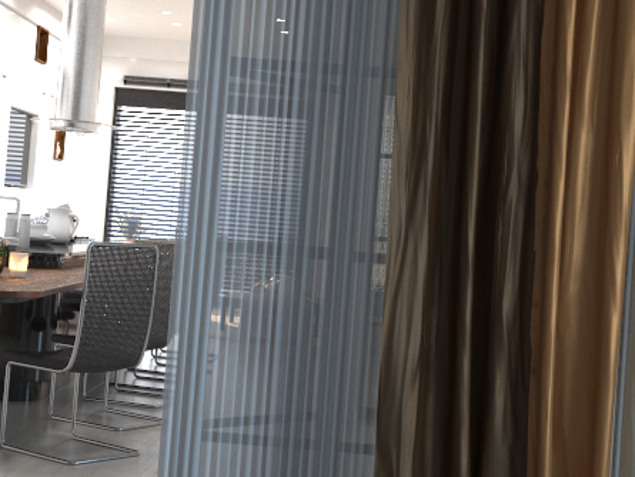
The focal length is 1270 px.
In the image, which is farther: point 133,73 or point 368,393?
point 133,73

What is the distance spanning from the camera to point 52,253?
7352 millimetres

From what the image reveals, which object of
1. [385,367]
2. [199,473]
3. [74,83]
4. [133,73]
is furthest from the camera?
[133,73]

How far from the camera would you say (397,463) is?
3.06m

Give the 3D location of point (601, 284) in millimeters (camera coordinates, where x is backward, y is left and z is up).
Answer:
(-3142, -702, -114)

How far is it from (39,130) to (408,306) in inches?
459

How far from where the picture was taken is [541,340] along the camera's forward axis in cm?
312

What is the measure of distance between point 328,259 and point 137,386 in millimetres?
5356

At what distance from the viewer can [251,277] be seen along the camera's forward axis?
3234 millimetres

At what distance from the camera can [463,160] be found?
10.3 ft

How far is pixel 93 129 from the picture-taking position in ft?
33.4

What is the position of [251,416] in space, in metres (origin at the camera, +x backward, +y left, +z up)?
(-3.24, 0.17, -0.45)

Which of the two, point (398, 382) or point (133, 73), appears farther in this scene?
point (133, 73)

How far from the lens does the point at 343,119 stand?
325 centimetres

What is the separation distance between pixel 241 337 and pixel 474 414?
0.62 meters

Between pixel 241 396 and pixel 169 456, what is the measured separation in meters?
0.24

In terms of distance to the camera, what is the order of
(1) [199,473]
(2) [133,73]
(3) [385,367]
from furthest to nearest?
(2) [133,73] > (1) [199,473] > (3) [385,367]

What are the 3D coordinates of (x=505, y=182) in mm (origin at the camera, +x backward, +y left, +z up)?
(-3148, -469, 141)

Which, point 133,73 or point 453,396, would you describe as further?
point 133,73

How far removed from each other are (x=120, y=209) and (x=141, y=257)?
10.6m

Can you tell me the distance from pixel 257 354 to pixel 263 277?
20 cm

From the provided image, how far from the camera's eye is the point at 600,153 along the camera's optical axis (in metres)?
3.18

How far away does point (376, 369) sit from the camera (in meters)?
3.25
